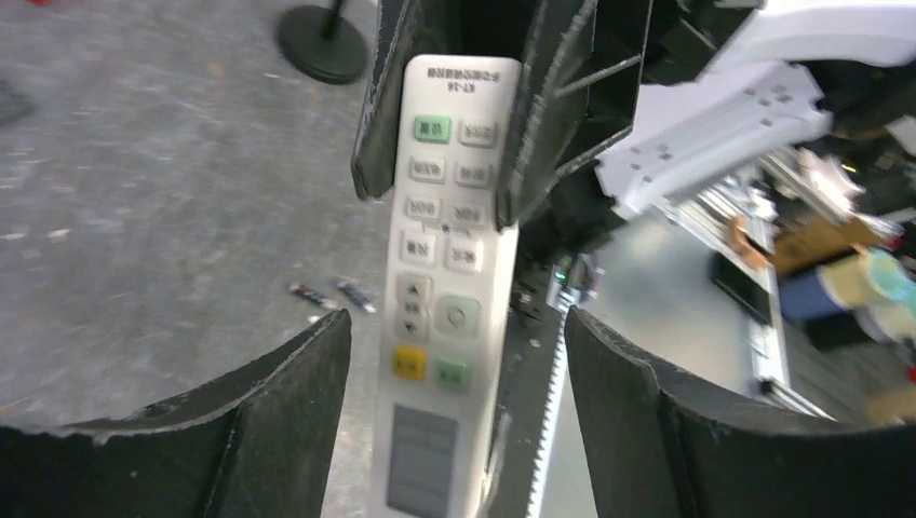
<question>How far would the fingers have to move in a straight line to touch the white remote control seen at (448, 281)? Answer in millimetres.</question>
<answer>23 millimetres</answer>
